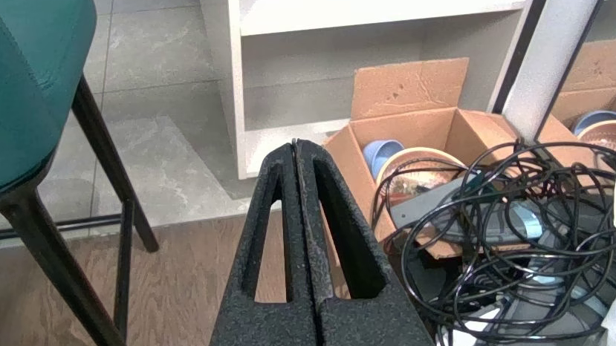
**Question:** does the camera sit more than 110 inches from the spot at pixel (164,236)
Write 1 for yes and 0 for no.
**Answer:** 0

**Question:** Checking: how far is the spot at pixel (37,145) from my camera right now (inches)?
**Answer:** 16.4 inches, roughly.

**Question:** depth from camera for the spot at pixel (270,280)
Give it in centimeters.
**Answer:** Close to 100.9 centimeters.

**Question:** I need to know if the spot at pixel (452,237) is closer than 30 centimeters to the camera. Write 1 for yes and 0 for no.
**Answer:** 0

